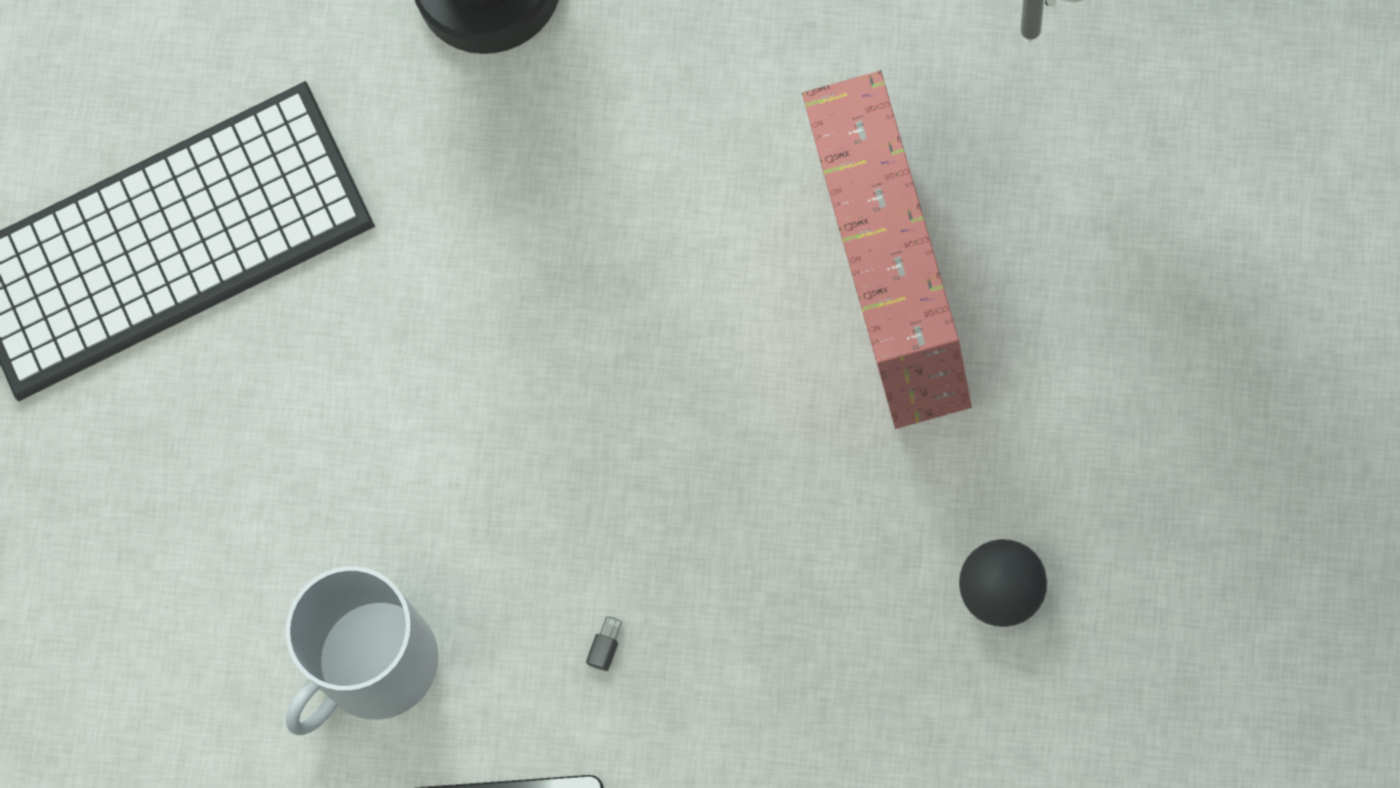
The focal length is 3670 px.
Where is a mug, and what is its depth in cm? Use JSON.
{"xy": [358, 648], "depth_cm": 269.2}
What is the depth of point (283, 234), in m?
2.781
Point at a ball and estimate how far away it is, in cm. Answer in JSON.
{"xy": [1003, 583], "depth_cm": 258.6}
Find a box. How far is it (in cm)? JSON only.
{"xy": [888, 249], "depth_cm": 255.5}
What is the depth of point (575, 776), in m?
2.641
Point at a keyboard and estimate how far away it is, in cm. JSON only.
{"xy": [172, 238], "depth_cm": 278.9}
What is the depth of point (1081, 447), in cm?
267.1
